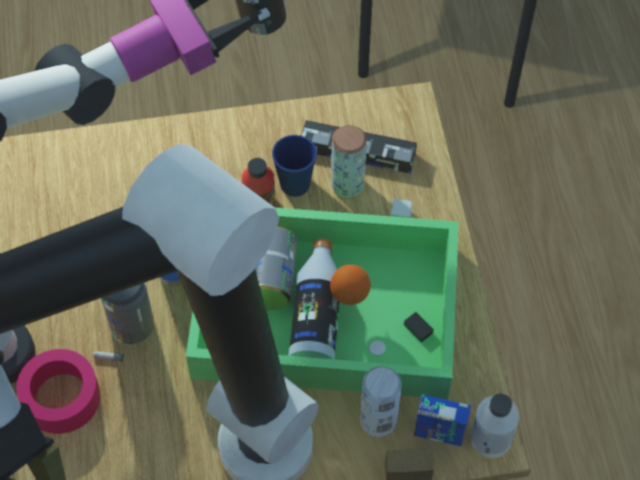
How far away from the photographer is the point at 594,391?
115.34 inches

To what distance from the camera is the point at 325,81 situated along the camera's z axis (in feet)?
11.05

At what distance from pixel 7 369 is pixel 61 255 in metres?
0.69

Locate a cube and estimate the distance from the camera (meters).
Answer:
(401, 208), 2.059 meters

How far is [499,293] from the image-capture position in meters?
3.06

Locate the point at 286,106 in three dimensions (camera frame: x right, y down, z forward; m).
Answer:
(-0.056, -0.223, 2.197)

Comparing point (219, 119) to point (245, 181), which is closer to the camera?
point (245, 181)

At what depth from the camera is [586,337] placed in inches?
118.02

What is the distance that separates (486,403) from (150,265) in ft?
2.32

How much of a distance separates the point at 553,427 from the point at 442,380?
1089 millimetres

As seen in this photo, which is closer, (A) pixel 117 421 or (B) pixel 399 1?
(A) pixel 117 421

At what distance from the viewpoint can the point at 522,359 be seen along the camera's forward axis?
2969 mm

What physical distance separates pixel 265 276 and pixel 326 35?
5.306 feet

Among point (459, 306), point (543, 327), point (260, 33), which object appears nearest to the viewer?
point (260, 33)

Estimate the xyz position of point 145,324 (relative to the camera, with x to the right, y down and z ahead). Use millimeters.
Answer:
(-257, 124, 1938)

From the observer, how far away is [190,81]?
3.37m

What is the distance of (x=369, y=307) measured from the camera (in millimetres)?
2000

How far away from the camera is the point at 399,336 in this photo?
197.5 cm
